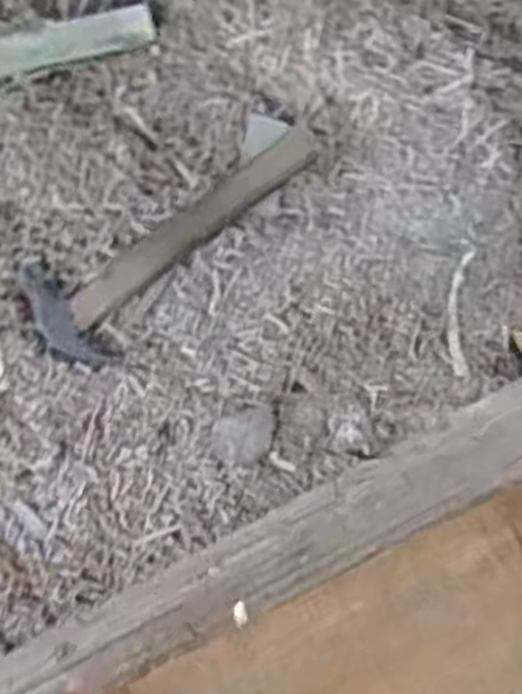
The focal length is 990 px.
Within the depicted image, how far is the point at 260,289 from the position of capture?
2.664 ft

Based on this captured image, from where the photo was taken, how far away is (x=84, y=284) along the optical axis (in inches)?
31.03

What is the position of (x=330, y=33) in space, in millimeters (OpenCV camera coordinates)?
(55, -255, 862)

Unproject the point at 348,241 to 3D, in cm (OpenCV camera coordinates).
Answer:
(7.1, -8.4, 83.4)

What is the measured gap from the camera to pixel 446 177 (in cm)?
85.5

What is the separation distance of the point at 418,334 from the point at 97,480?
0.942ft

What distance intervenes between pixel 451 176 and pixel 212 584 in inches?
16.81

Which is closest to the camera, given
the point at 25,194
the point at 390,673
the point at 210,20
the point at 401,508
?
the point at 390,673

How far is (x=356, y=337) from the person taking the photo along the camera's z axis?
0.812 metres

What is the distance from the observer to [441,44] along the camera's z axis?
0.882 m

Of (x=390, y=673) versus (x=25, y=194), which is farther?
(x=25, y=194)

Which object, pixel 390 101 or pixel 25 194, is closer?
pixel 25 194

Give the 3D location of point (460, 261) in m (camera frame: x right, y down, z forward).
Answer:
(0.164, -0.068, 0.847)

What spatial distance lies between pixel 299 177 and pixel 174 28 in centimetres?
16.1

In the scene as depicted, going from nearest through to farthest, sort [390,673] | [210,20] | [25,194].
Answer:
[390,673]
[25,194]
[210,20]

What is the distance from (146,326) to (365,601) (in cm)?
34.2

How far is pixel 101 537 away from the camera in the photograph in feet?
2.388

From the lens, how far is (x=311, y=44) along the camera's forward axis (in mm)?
858

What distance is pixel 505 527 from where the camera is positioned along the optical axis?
21.82 inches

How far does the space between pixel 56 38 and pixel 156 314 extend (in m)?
0.229

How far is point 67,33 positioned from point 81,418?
12.02 inches

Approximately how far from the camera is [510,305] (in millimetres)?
861
